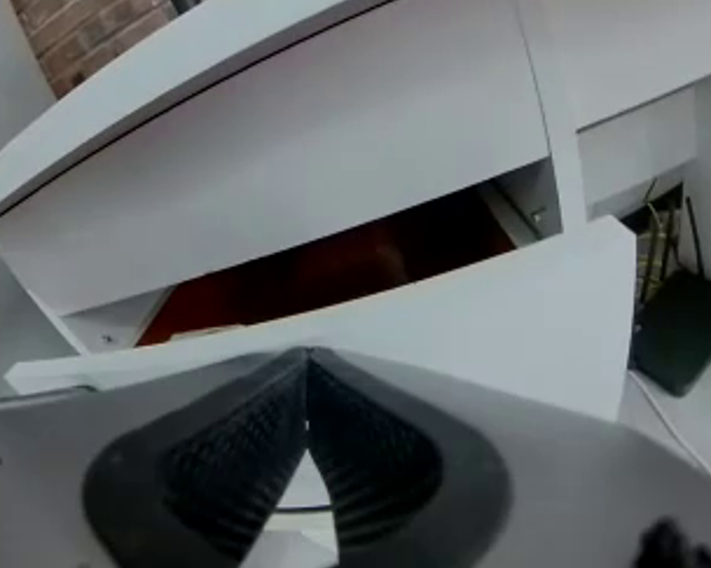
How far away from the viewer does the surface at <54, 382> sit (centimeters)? 14.4 cm
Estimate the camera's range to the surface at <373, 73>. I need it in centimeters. 10.9 cm
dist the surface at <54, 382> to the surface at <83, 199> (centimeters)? 9.3 cm
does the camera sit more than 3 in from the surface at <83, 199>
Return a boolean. true
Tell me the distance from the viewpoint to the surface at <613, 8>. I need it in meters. 0.095 m
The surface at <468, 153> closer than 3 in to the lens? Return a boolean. false
